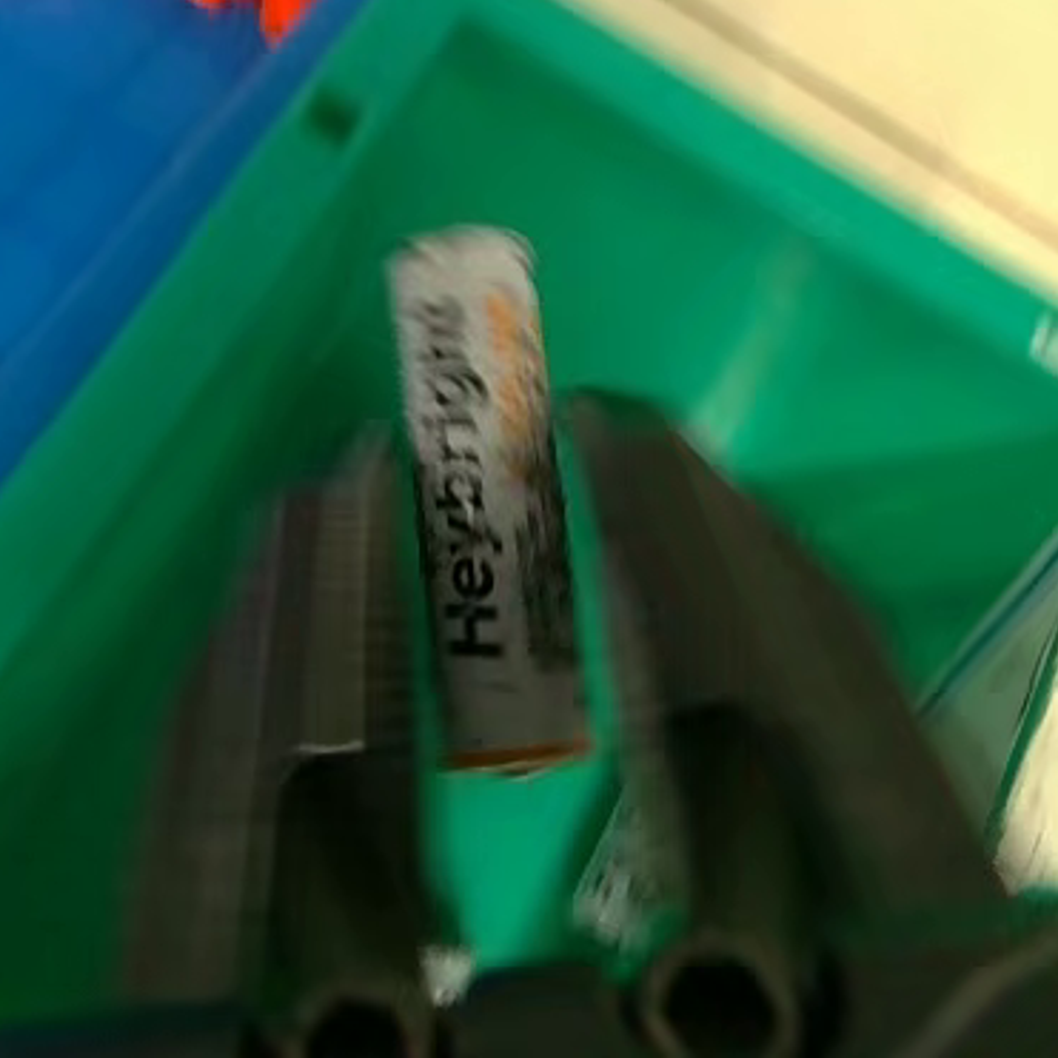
How far into the scene is the battery at column 480, row 500, counting from the camera, in cm? A rough figure will do.
10 cm
The battery at column 480, row 500 length, in cm? A rough figure will do.
5 cm
